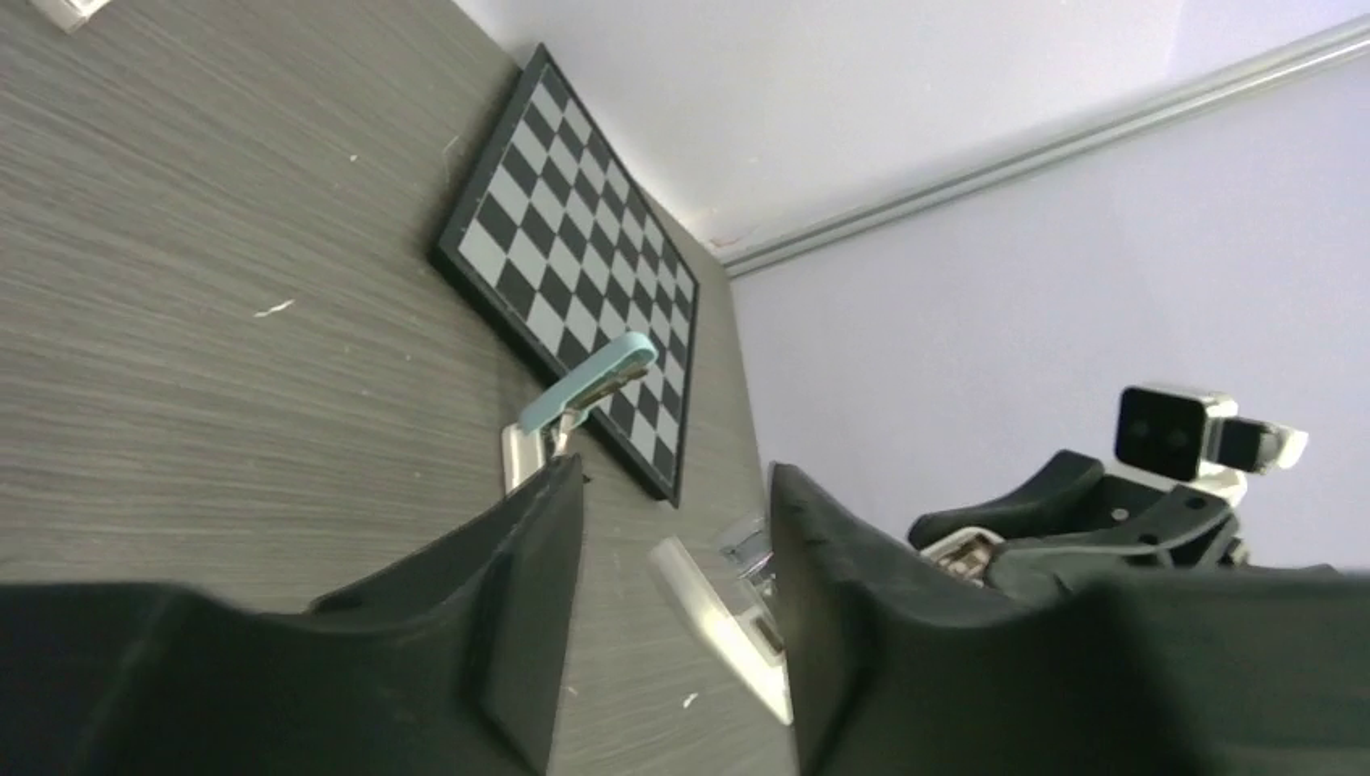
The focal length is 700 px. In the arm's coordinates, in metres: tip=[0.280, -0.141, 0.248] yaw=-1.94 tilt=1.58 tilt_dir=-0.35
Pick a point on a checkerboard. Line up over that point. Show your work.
Checkerboard: at (558, 257)
Where the gripper would land: (73, 662)
Error right in the picture ≈ 0.148 m
Error up in the picture ≈ 0.361 m
Picture right, in the arm's axes = (cos(yaw), sin(yaw)) = (cos(-1.94), sin(-1.94)) = (-0.361, -0.933)
Picture up, in the arm's axes = (-sin(yaw), cos(yaw)) = (0.933, -0.361)
Move = error right * picture right + error up * picture up = 0.148 * (-0.361, -0.933) + 0.361 * (0.933, -0.361) = (0.283, -0.268) m
Target = tip + move = (0.280, -0.141) + (0.283, -0.268) = (0.563, -0.409) m
Length of the move = sqrt(0.283^2 + (-0.268)^2) = 0.390 m
Lined up to begin with (within 0.02 m)? 0.390 >= 0.02, so no
